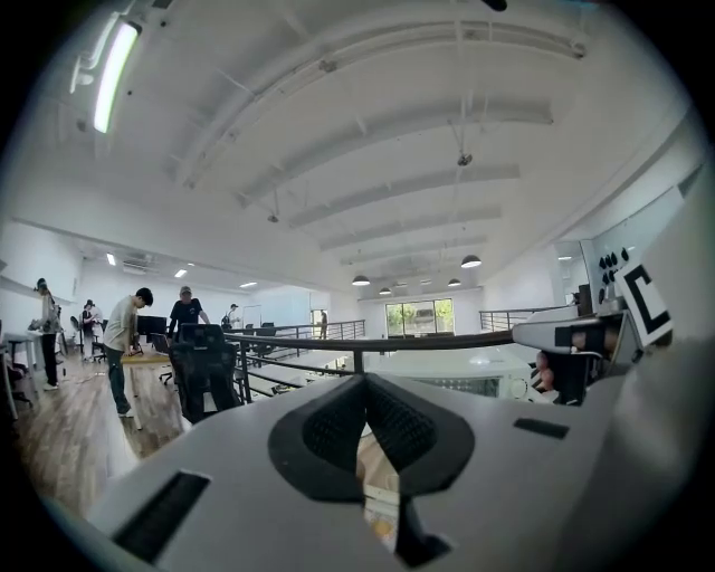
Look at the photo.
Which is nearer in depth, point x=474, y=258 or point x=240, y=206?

point x=240, y=206

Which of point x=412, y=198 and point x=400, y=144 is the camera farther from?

point x=412, y=198

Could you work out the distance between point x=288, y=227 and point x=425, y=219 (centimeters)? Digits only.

369

